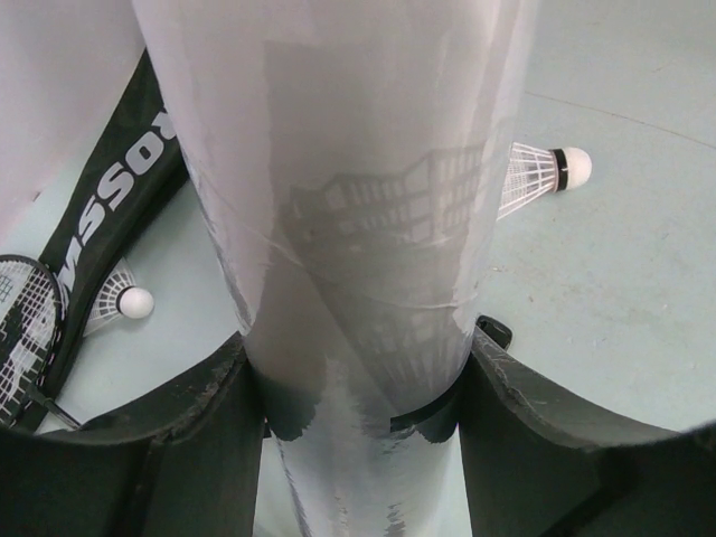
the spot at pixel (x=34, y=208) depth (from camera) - 566 millimetres
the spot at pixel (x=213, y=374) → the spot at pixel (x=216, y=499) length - 25 millimetres
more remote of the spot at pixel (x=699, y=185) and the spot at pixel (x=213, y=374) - The spot at pixel (x=699, y=185)
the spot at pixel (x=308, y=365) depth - 95 millimetres
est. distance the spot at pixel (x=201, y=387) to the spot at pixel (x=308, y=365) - 20 millimetres
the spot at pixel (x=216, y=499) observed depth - 81 millimetres
